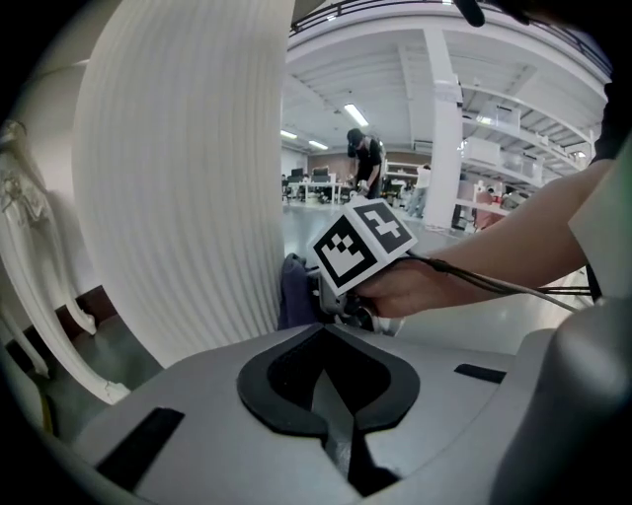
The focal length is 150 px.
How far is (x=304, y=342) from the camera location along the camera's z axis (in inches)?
3.20

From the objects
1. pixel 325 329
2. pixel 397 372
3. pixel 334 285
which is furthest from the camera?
pixel 334 285

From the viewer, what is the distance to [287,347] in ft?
0.233

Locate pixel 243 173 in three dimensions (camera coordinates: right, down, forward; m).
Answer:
(-0.065, -0.067, 0.110)

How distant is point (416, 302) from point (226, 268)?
6.99 inches

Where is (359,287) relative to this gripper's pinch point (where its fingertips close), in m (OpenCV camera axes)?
(0.035, -0.015, 0.044)

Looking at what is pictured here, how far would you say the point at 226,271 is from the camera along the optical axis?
11.5 cm

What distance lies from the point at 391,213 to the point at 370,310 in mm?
112

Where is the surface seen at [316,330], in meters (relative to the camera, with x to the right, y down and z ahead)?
(-0.002, 0.054, 0.094)

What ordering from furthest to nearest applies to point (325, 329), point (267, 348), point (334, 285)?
1. point (334, 285)
2. point (325, 329)
3. point (267, 348)

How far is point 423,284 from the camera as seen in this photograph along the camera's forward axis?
12.0cm

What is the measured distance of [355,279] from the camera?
12.5 centimetres

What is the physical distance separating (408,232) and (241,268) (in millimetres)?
169

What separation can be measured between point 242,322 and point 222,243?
0.088m

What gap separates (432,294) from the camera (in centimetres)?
11.8

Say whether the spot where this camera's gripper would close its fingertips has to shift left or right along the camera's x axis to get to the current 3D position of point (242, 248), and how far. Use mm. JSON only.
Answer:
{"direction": "left", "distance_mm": 79}

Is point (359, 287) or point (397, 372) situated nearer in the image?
point (397, 372)

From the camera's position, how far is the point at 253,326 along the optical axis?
0.153 meters

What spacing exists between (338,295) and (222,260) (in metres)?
0.107

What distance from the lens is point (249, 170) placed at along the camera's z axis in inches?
4.55

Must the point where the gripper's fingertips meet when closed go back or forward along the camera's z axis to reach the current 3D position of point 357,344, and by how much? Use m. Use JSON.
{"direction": "back", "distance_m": 0.037}

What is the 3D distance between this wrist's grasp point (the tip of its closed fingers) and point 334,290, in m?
0.036

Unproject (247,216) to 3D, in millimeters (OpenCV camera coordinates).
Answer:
(-66, -32, 126)

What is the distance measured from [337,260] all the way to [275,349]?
0.291 feet

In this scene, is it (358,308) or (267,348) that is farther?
(358,308)

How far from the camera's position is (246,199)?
0.121 meters
